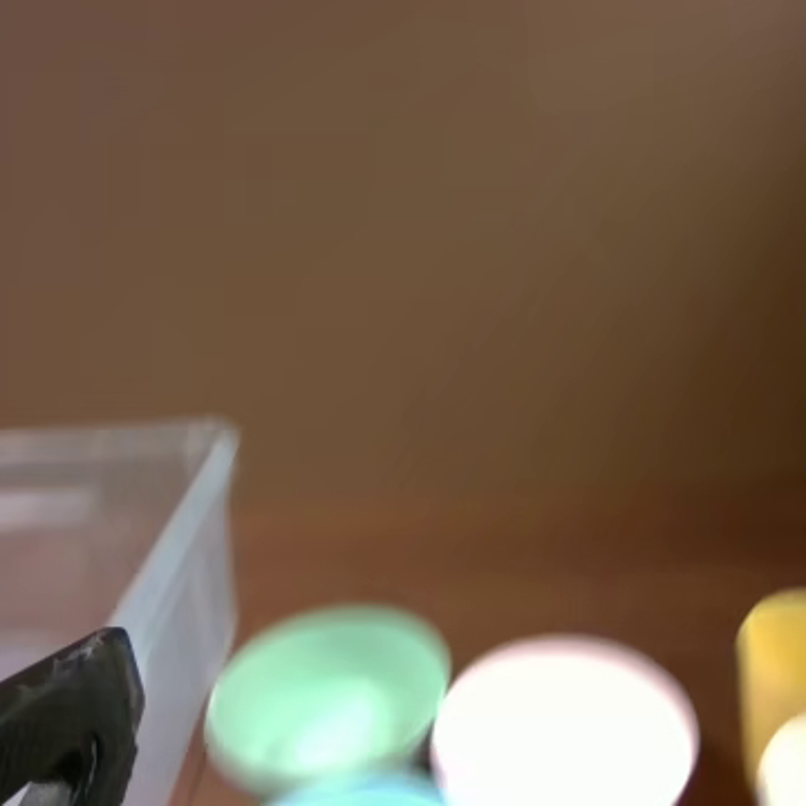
The axial distance from the jaws to the container at pixel <327, 692> is 23.8 cm.
The sideways and vertical offset from the gripper's axis to the container at pixel <327, 692> is 10.3 cm left and 25.7 cm down.
